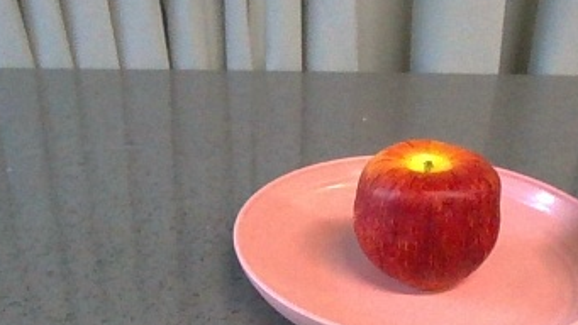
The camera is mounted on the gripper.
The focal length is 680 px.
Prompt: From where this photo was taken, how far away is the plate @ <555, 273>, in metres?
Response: 0.348 m.

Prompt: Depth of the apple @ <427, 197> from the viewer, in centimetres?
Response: 30.3 cm.

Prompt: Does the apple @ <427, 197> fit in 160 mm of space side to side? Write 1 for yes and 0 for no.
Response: 1

